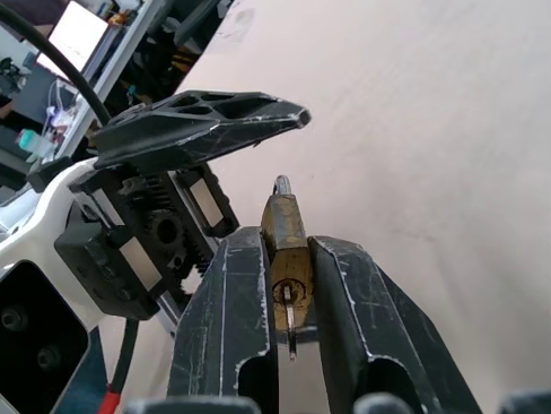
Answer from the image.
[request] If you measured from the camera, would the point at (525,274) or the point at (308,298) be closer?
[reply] The point at (308,298).
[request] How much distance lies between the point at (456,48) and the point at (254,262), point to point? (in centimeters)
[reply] Around 18 centimetres.
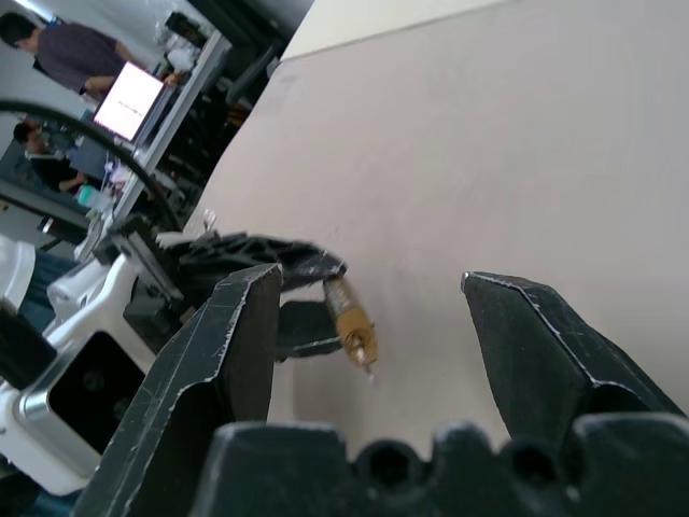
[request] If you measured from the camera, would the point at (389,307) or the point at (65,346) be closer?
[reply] The point at (65,346).
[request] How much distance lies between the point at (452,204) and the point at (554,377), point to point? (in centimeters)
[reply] Around 16 centimetres.
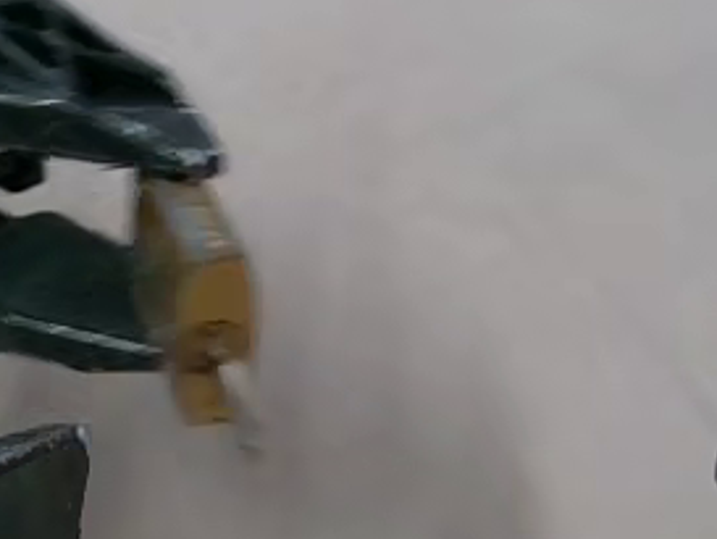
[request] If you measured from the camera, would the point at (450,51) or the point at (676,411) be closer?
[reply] The point at (676,411).
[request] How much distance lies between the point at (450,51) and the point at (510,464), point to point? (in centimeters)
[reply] Around 12 centimetres.
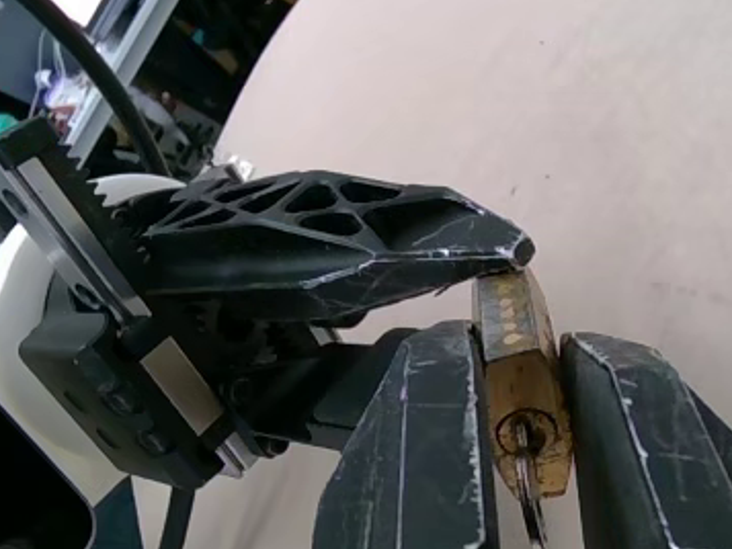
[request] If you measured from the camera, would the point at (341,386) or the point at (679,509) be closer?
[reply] The point at (679,509).
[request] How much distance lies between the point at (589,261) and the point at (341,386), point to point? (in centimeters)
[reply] Around 8 centimetres.
